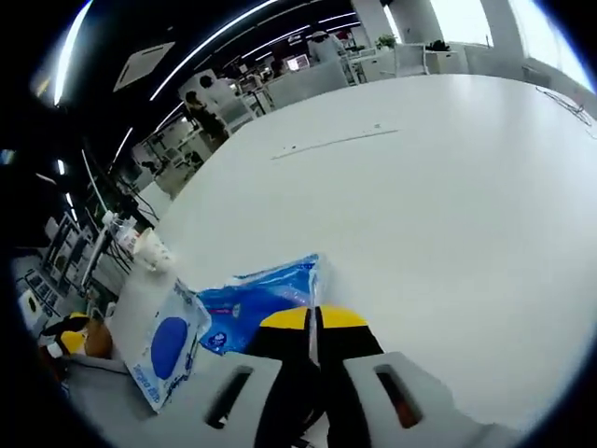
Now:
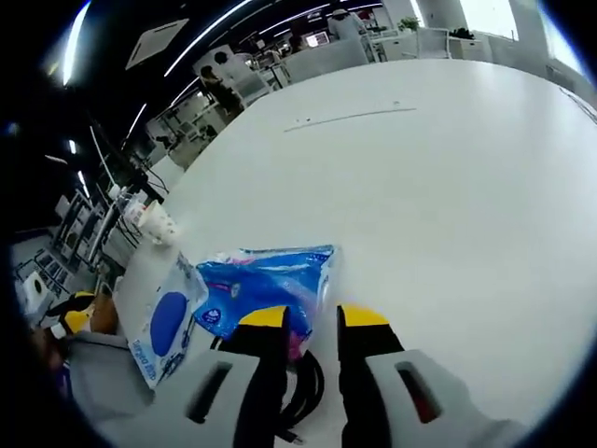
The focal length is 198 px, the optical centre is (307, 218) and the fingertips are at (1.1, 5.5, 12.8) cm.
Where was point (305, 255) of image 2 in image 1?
[294, 266]
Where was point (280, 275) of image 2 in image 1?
[274, 286]
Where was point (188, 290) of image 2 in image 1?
[188, 315]
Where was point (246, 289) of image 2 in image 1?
[247, 307]
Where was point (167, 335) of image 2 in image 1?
[169, 358]
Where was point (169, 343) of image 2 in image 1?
[171, 366]
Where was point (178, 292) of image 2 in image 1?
[178, 317]
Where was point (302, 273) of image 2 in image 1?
[293, 279]
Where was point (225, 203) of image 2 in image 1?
[217, 231]
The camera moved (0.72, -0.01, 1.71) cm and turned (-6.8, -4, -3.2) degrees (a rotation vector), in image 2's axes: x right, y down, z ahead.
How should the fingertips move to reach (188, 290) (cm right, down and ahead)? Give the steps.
Same point in image 1: (188, 315)
Lens distortion: too large to triangulate
Estimated depth ≈ 21.8 cm
Right of the camera ≈ -16.0 cm
Down from the camera ≈ 9.7 cm
Offset = (right, down, depth) - fingertips = (-16.0, 9.7, 21.8) - (1.1, 5.5, 12.8) = (-17.1, 4.2, 9.0) cm
Between the fingers? no
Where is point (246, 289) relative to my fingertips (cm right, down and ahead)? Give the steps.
Same point in image 1: (247, 307)
Lens distortion: too large to triangulate
Estimated depth ≈ 14.2 cm
Right of the camera ≈ -4.8 cm
Down from the camera ≈ 5.6 cm
Offset = (right, down, depth) - fingertips = (-4.8, 5.6, 14.2) - (1.1, 5.5, 12.8) = (-5.9, 0.1, 1.4) cm
Between the fingers? no
